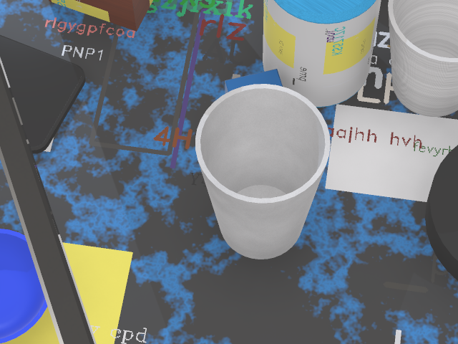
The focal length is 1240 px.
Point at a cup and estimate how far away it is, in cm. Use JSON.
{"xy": [262, 163], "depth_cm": 78.9}
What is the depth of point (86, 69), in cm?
85.7
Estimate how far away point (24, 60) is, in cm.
85.1
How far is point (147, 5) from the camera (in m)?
0.873
